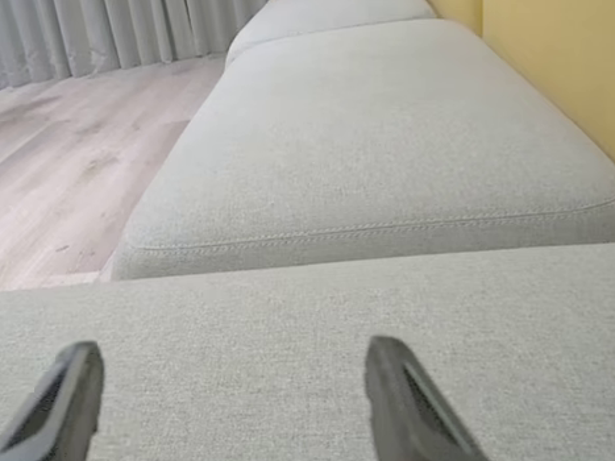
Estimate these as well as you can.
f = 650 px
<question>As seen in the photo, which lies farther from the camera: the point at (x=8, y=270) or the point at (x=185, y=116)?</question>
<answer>the point at (x=185, y=116)</answer>
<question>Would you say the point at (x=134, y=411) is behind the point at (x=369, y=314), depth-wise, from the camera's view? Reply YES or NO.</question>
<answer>NO</answer>
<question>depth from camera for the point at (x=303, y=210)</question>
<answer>26.8 inches</answer>
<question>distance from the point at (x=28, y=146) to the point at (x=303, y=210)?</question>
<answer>83.2 inches</answer>
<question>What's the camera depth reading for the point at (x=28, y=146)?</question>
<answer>97.2 inches</answer>
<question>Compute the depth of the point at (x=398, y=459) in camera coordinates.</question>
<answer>3.5 inches</answer>
